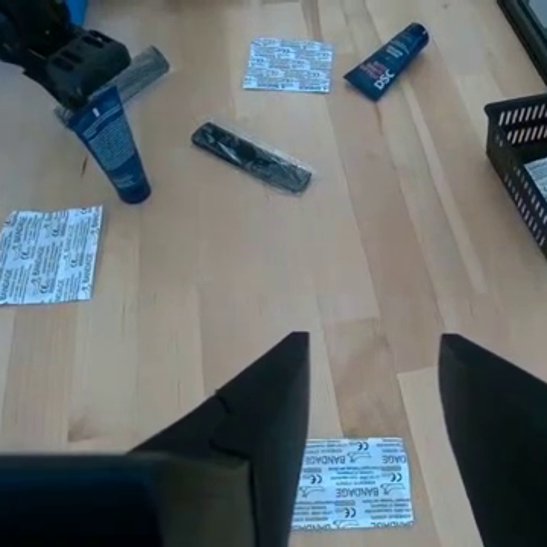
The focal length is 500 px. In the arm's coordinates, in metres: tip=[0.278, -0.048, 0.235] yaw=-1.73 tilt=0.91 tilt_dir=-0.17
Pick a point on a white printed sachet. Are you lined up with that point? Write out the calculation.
White printed sachet: pixel (351, 485)
Going straight down, the gripper lands at: (344, 498)
Error right in the picture ≈ 0.005 m
Error up in the picture ≈ 0.008 m
Picture right, in the arm's axes = (cos(yaw), sin(yaw)) = (cos(-1.73), sin(-1.73)) = (-0.159, -0.987)
Picture up, in the arm's axes = (-sin(yaw), cos(yaw)) = (0.987, -0.159)
Move = error right × picture right + error up × picture up = 0.005 × (-0.159, -0.987) + 0.008 × (0.987, -0.159) = (0.007, -0.006) m
Target = tip + move = (0.278, -0.048) + (0.007, -0.006) = (0.285, -0.054) m
Length of the move = √(0.007² + (-0.006)²) = 0.009 m
Lined up (within 0.02 m)? 0.009 < 0.02, so yes
